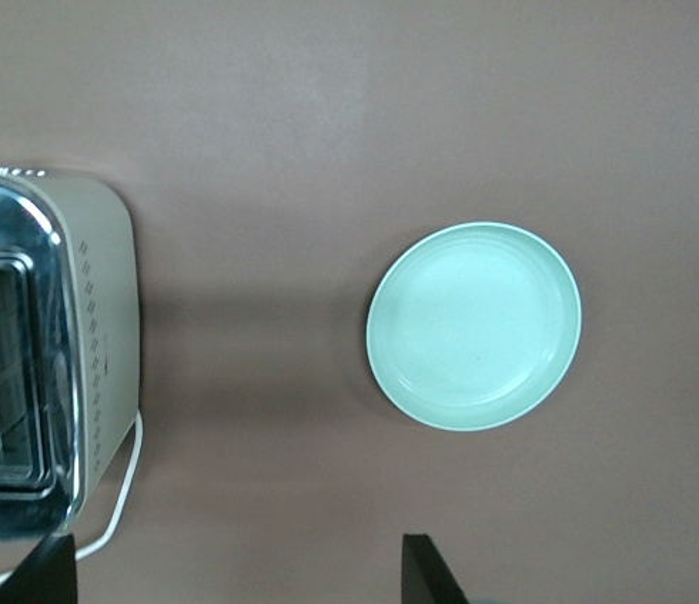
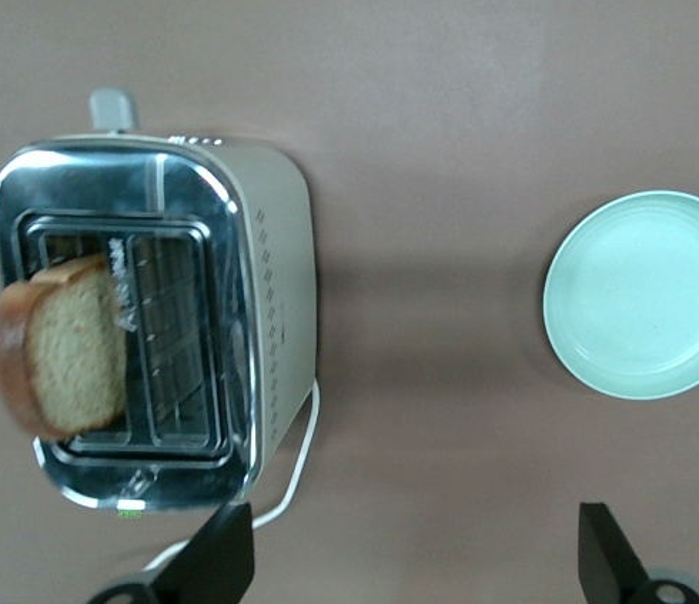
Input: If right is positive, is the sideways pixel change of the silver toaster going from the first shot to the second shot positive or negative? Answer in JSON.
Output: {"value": "positive"}
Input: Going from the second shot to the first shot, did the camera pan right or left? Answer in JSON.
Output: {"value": "right"}
